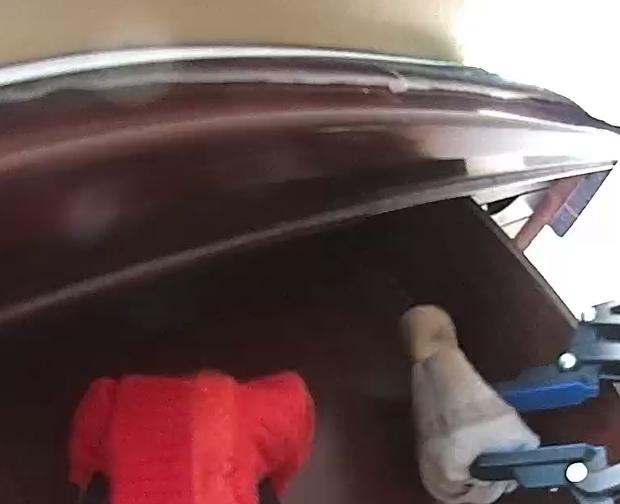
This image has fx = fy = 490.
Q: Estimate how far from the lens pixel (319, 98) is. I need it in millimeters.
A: about 106 mm
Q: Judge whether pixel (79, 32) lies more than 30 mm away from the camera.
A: yep
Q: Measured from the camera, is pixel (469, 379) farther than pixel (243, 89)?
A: yep
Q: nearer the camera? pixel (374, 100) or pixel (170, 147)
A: pixel (170, 147)
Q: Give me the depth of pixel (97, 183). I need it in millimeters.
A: about 76 mm
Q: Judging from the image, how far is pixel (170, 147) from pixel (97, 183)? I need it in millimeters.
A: about 14 mm
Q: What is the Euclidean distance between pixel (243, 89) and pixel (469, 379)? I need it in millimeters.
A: about 150 mm
